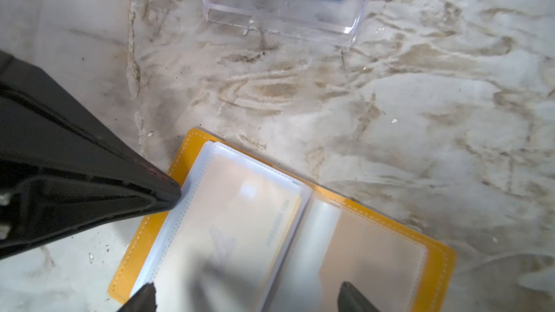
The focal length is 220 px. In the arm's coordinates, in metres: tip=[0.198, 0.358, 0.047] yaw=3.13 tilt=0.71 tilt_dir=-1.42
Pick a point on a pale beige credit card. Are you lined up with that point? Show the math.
Pale beige credit card: at (237, 220)
Spot straight below the gripper: (250, 283)
Offset right in the image ≈ -0.007 m
Offset up in the image ≈ 0.030 m
Image right, in the arm's axes = (cos(yaw), sin(yaw)) = (cos(3.13), sin(3.13)) = (-1.000, 0.012)
Image up, in the arm's axes = (-sin(yaw), cos(yaw)) = (-0.012, -1.000)
Move = offset right × image right + offset up × image up = -0.007 × (-1.000, 0.012) + 0.030 × (-0.012, -1.000) = (0.007, -0.030) m
New position = tip + move = (0.198, 0.358) + (0.007, -0.030) = (0.205, 0.328) m
Length of the move = √(0.007² + (-0.030)²) = 0.031 m
Lined up (within 0.02 m)? 0.031 ≥ 0.02, so no
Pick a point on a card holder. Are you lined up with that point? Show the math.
Card holder: at (433, 264)
Spot straight below the gripper: (250, 283)
Offset right in the image ≈ 0.091 m
Offset up in the image ≈ 0.009 m
Image right, in the arm's axes = (cos(yaw), sin(yaw)) = (cos(3.13), sin(3.13)) = (-1.000, 0.012)
Image up, in the arm's axes = (-sin(yaw), cos(yaw)) = (-0.012, -1.000)
Move = offset right × image right + offset up × image up = 0.091 × (-1.000, 0.012) + 0.009 × (-0.012, -1.000) = (-0.091, -0.008) m
New position = tip + move = (0.198, 0.358) + (-0.091, -0.008) = (0.107, 0.350) m
Length of the move = √((-0.091)² + (-0.008)²) = 0.091 m
Lined up (within 0.02 m)? 0.091 ≥ 0.02, so no
